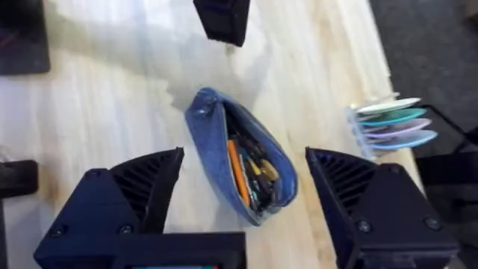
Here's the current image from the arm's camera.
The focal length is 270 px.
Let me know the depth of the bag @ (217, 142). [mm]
~413 millimetres
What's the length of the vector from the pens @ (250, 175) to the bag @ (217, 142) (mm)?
~89 millimetres
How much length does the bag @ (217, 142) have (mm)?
~228 millimetres
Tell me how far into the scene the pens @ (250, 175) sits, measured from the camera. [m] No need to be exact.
~0.46 metres
